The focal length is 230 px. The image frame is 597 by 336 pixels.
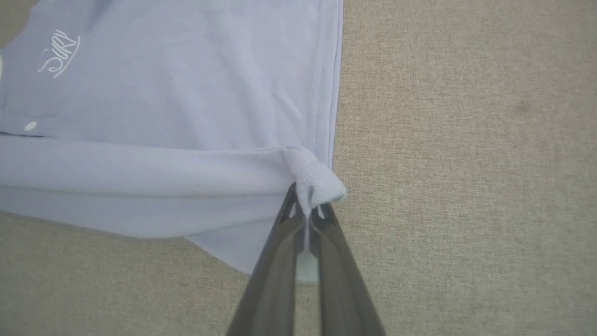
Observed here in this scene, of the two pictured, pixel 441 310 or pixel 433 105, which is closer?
pixel 441 310

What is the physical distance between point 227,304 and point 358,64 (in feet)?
0.700

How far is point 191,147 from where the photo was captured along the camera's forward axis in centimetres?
18.5

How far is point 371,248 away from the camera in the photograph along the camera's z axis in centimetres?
15.7

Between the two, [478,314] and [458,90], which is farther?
[458,90]

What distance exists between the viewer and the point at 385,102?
0.180 meters

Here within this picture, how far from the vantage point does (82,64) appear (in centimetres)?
23.0

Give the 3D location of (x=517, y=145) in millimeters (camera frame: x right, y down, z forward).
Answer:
(156, -15, 161)

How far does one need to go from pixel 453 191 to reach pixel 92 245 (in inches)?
11.33

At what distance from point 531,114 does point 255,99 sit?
210mm

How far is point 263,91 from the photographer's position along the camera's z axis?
192 millimetres

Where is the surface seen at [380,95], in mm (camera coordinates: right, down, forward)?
(64, -57, 182)

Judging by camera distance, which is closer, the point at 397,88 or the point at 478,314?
the point at 478,314

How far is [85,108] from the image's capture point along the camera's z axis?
0.213m

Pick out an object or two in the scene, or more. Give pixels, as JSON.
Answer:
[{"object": "white button", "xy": [31, 126]}]

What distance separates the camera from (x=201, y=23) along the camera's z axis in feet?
0.746

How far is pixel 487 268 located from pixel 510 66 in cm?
15.6

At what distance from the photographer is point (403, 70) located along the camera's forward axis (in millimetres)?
186
